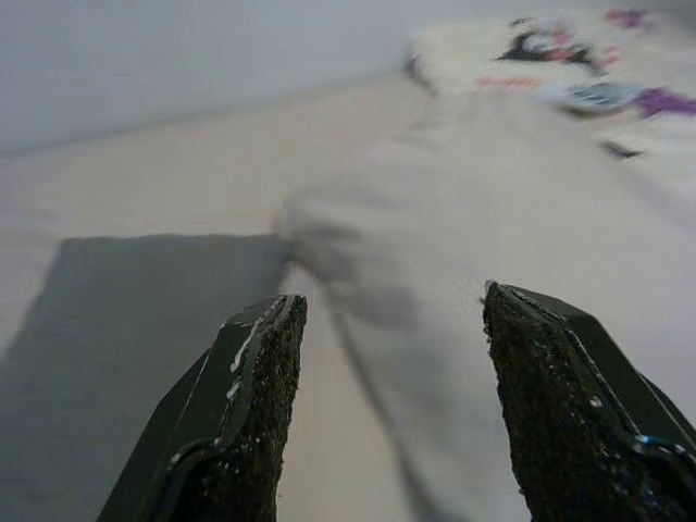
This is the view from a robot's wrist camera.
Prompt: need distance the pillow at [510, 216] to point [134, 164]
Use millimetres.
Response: 702

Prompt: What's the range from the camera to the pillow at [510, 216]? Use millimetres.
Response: 371

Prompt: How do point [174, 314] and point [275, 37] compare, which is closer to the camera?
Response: point [174, 314]

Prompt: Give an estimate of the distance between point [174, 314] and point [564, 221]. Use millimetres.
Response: 338

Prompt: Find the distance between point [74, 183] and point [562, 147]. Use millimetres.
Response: 793

